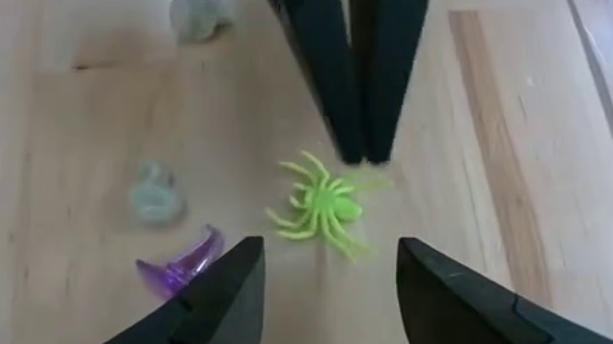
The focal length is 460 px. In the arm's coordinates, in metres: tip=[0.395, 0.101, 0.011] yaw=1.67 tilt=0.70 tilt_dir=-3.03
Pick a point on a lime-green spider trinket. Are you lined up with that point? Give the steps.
Lime-green spider trinket: at (322, 210)
Spot straight below the gripper: (337, 273)
Offset right in the image ≈ -0.003 m
Offset up in the image ≈ 0.016 m
Image right, in the arm's axes = (cos(yaw), sin(yaw)) = (cos(1.67), sin(1.67)) = (-0.099, 0.995)
Image up, in the arm's axes = (-sin(yaw), cos(yaw)) = (-0.995, -0.099)
Move = offset right · image right + offset up · image up = -0.003 · (-0.099, 0.995) + 0.016 · (-0.995, -0.099) = (-0.016, -0.005) m
New position = tip + move = (0.395, 0.101) + (-0.016, -0.005) = (0.379, 0.096) m
Length of the move = √((-0.016)² + (-0.005)²) = 0.017 m
Lined up (within 0.02 m)? 0.017 < 0.02, so yes
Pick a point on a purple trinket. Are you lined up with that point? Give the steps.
Purple trinket: at (182, 269)
Spot straight below the gripper: (337, 273)
Offset right in the image ≈ -0.041 m
Offset up in the image ≈ 0.000 m
Image right, in the arm's axes = (cos(yaw), sin(yaw)) = (cos(1.67), sin(1.67)) = (-0.099, 0.995)
Image up, in the arm's axes = (-sin(yaw), cos(yaw)) = (-0.995, -0.099)
Move = offset right · image right + offset up · image up = -0.041 · (-0.099, 0.995) + 0.000 · (-0.995, -0.099) = (0.004, -0.041) m
New position = tip + move = (0.395, 0.101) + (0.004, -0.041) = (0.399, 0.060) m
Length of the move = √(0.004² + (-0.041)²) = 0.041 m
Lined up (within 0.02 m)? 0.041 ≥ 0.02, so no
